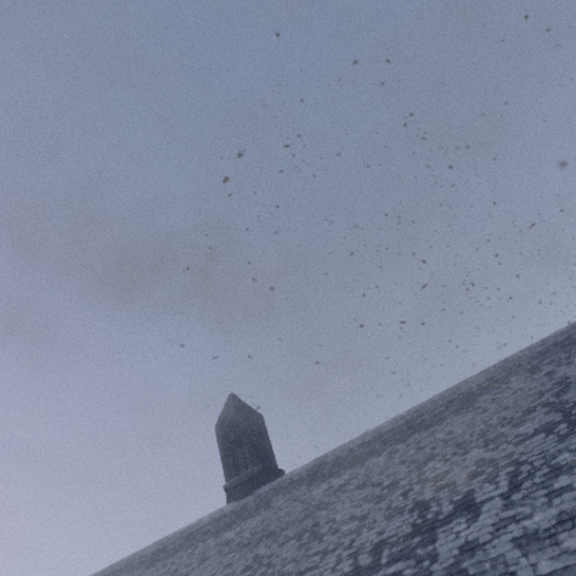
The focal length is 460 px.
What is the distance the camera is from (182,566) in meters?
14.4

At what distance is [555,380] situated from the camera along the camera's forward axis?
37.6ft

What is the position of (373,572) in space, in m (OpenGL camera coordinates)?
(1.56, -5.50, -9.07)

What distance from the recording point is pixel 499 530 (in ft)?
26.8

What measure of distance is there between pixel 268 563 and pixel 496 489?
19.8 ft

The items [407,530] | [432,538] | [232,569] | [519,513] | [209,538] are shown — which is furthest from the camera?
[209,538]

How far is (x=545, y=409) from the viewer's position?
34.9 ft

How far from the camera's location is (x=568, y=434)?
9.40 m

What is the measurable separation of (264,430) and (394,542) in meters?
9.00

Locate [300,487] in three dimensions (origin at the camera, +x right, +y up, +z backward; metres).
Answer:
(0.27, -6.38, -14.67)

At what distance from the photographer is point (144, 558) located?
16.8 metres

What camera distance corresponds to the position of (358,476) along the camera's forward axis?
13.0 metres

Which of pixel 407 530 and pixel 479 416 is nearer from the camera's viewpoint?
pixel 407 530

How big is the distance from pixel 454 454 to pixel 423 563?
3152 millimetres

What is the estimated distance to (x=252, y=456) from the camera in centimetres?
1661

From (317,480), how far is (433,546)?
6097mm

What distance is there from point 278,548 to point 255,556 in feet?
2.68

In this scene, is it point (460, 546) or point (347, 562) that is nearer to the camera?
point (460, 546)

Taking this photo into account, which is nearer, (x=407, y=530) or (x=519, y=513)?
(x=519, y=513)

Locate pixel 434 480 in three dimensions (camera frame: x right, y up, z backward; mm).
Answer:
(3167, -4328, -10651)

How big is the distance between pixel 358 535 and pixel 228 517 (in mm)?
6769

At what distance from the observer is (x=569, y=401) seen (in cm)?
1034

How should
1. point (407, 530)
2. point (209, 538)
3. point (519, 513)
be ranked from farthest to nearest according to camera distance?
point (209, 538) > point (407, 530) > point (519, 513)
